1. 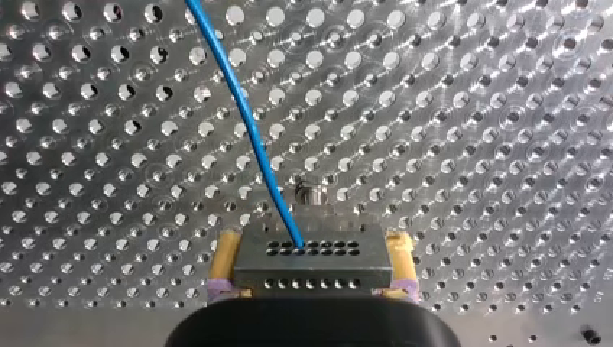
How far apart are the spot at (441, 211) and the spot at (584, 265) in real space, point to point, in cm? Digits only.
10.9

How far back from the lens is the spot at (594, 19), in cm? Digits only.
21.6

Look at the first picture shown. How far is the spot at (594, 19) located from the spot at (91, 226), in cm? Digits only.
30.3

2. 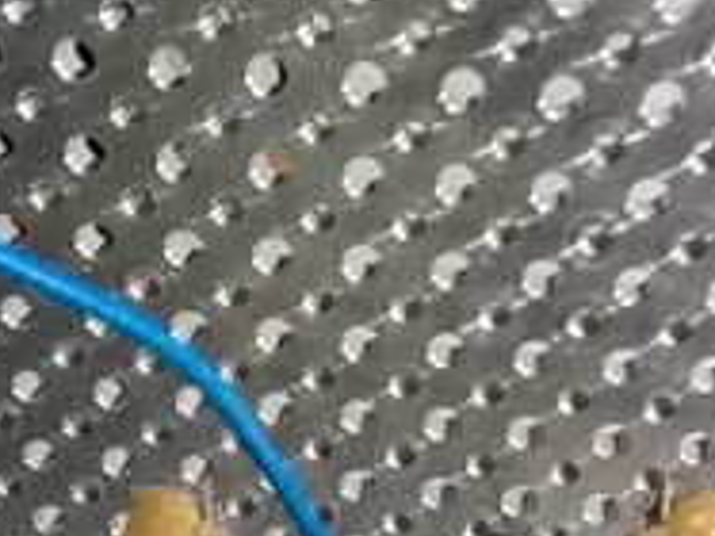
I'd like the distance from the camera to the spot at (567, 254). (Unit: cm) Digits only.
24.4

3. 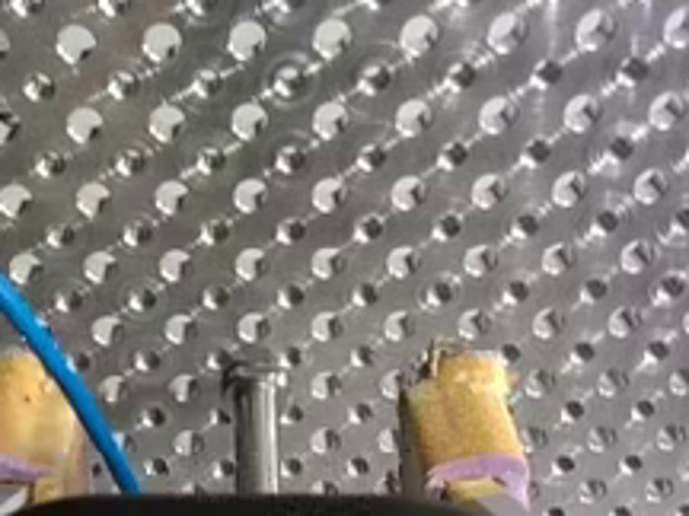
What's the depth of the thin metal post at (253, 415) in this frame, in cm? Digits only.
25.4

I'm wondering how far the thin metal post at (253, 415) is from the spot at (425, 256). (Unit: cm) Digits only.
6.2

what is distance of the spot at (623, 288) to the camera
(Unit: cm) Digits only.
26.3

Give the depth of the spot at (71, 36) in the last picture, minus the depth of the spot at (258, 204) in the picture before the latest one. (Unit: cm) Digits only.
-3.5

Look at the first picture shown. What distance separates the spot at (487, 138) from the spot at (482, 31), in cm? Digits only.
6.0

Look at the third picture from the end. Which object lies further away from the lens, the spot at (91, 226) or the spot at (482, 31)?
spot at (91, 226)

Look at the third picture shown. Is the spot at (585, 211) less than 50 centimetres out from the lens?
Yes

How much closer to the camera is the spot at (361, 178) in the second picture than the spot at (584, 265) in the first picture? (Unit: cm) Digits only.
4.2

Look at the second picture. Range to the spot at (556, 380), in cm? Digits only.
25.8

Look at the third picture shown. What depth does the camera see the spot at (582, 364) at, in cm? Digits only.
27.5

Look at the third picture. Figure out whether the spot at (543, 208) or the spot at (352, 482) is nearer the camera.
spot at (543, 208)

